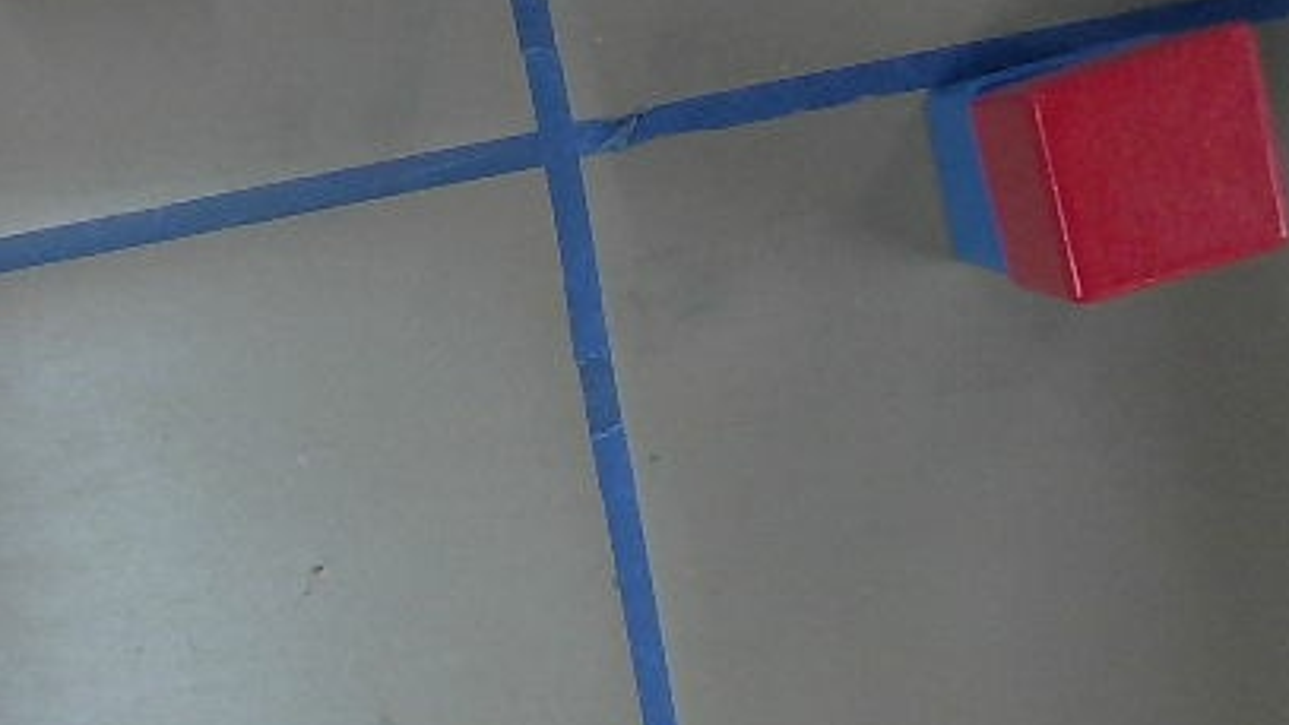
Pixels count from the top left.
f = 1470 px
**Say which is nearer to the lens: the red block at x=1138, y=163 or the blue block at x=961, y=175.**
The red block.

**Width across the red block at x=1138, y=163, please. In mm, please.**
62 millimetres.

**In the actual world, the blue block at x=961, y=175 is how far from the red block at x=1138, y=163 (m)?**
0.073 metres.

